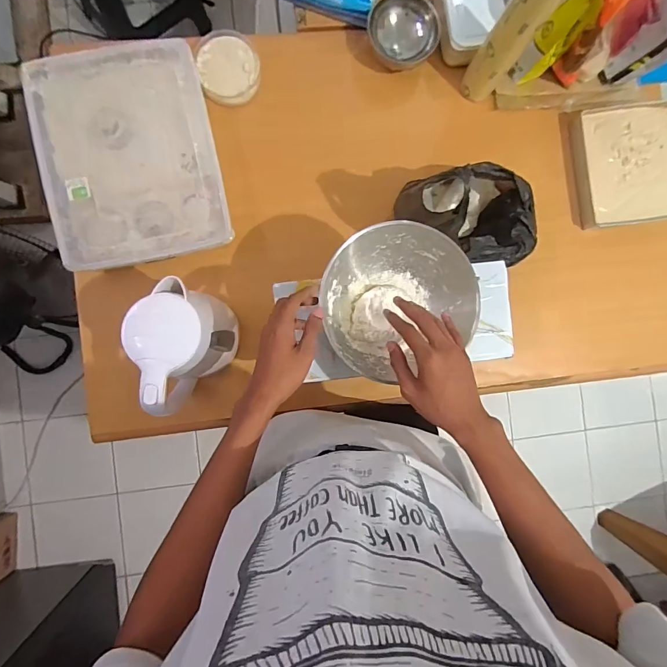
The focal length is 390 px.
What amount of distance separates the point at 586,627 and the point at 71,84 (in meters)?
0.971

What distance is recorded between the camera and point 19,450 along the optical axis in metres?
1.332

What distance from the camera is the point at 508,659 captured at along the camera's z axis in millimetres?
217

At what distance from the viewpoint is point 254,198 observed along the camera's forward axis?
737 mm

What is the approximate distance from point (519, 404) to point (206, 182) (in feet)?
4.922

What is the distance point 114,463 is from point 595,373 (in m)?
1.466

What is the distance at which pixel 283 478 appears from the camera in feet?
1.266

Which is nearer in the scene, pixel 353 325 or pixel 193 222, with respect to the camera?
pixel 353 325

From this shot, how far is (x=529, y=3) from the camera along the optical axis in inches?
22.38

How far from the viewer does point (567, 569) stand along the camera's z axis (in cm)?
37.5

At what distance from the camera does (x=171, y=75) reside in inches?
26.15

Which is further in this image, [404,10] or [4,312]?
[4,312]

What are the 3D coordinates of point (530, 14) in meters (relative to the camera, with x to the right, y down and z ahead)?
(0.287, -0.465, 0.580)

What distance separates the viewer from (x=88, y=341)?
68.8cm

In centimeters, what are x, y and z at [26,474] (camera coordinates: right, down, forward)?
(-107.6, 49.4, 135.0)

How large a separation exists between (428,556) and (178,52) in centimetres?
81.5

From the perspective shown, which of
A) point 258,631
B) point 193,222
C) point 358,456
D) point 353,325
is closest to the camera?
point 258,631

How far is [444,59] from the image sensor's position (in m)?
0.761

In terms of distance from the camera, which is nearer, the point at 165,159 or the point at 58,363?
the point at 165,159

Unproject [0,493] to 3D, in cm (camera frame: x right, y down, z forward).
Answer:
(-112.0, 53.7, 129.1)

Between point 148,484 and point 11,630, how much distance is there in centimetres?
62.7

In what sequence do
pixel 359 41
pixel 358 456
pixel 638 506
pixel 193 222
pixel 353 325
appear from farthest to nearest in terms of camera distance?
pixel 638 506 → pixel 359 41 → pixel 193 222 → pixel 353 325 → pixel 358 456

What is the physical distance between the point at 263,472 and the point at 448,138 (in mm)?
770
